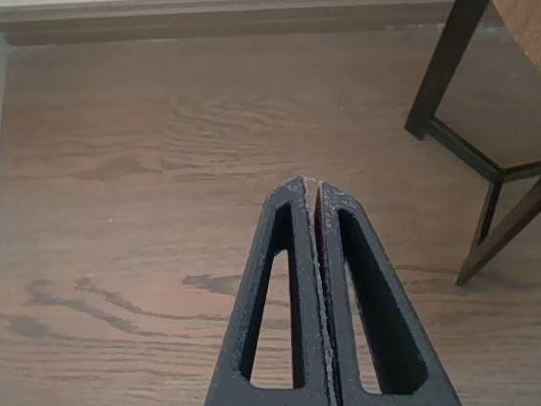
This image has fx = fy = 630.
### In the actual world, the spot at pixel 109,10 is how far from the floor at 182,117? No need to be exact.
Close to 17 centimeters.

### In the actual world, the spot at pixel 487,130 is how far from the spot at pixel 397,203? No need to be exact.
Close to 17 centimeters.

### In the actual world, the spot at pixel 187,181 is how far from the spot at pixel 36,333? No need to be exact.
Close to 27 centimeters.

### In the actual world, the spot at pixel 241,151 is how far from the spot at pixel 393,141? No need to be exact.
Close to 21 centimeters.

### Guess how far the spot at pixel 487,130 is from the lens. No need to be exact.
88 centimeters.

